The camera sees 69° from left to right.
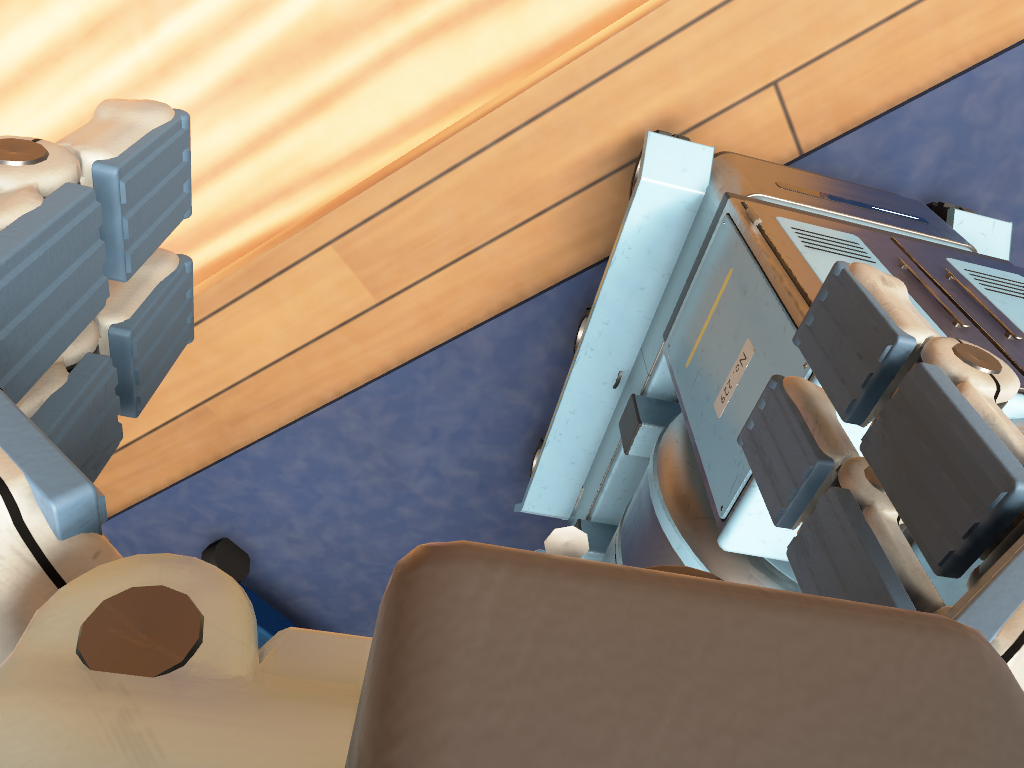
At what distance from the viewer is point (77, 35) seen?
11.67 inches

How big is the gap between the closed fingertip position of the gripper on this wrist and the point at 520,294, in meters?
1.101

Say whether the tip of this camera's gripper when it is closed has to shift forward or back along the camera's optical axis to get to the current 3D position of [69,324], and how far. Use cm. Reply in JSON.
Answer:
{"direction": "back", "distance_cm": 5.1}

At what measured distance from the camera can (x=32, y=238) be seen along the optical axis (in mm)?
86

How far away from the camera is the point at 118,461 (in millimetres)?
1465

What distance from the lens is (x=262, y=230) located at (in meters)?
0.348

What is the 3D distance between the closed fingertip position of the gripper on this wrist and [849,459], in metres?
0.073

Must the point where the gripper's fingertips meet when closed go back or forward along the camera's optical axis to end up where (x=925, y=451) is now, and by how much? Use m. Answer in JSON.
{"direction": "back", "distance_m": 0.038}

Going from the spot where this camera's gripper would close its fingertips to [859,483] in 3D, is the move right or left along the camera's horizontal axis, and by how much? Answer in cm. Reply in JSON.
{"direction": "right", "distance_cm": 6.4}

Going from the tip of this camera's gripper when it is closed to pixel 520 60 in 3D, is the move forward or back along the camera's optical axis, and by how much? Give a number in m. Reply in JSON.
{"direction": "forward", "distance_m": 0.154}

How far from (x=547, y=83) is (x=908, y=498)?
1.024 meters

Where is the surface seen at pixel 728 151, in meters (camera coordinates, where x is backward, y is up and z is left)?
(-1.038, 0.326, -0.303)

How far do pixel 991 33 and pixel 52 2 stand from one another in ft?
3.737

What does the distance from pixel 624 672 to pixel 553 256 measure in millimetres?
1191

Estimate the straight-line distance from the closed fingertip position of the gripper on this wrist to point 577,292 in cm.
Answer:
108.9

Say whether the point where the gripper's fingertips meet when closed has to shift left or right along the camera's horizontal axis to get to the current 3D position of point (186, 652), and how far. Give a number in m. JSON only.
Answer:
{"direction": "left", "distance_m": 0.020}

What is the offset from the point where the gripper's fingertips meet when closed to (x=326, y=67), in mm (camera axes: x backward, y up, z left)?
(-156, 113, 75)

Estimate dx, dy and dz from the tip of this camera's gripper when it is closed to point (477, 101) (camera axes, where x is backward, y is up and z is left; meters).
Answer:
(-0.165, 0.103, 0.013)

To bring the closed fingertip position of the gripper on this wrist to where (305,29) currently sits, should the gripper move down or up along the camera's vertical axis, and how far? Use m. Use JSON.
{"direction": "up", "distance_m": 0.124}

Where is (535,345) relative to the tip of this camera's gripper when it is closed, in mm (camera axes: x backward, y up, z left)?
(-1138, 50, -42)
